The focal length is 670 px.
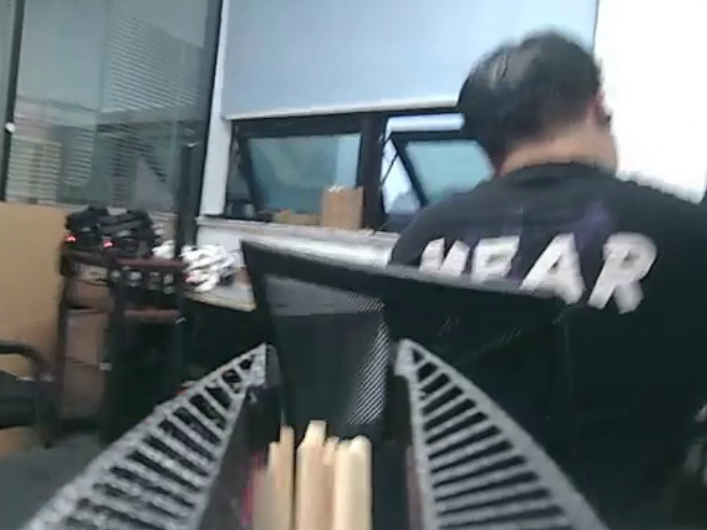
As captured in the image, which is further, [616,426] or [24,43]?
[24,43]

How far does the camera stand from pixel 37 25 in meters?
2.85

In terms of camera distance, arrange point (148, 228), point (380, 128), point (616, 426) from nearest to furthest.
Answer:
point (616, 426)
point (148, 228)
point (380, 128)

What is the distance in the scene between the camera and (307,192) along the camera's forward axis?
3115 millimetres

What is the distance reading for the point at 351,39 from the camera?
9.471 feet

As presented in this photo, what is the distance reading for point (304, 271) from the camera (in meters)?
0.72

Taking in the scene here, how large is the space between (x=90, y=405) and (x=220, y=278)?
657 mm

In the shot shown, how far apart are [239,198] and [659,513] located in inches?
113.24

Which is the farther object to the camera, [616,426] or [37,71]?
[37,71]

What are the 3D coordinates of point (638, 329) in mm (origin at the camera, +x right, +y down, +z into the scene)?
(275, 62, 664)

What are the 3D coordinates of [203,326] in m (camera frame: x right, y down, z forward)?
(-0.541, 0.221, 2.405)

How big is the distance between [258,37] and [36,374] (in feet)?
6.79

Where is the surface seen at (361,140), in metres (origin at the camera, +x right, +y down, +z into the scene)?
(0.035, -0.544, 2.906)

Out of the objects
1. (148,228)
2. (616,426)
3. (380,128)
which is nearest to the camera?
(616,426)

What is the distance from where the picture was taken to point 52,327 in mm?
2366

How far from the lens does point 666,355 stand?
66.2cm

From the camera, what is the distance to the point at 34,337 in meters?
2.33

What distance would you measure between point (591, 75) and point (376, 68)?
1.95m

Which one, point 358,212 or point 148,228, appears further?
point 358,212

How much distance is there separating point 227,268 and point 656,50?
5.385ft

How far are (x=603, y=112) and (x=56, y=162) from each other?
2598mm

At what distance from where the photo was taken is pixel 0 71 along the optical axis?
9.058 feet

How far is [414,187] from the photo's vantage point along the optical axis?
9.273 feet
